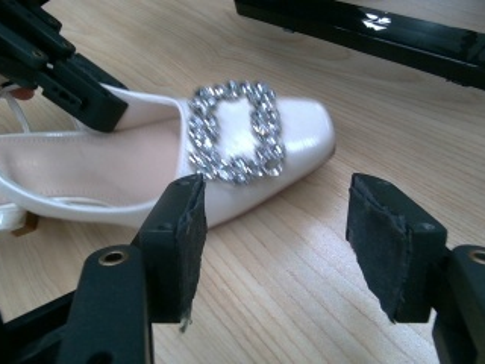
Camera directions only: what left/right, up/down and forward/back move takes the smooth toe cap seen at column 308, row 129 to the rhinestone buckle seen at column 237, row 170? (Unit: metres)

left: 0.034, down: 0.020, back: 0.012

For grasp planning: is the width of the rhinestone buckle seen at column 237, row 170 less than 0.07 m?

yes

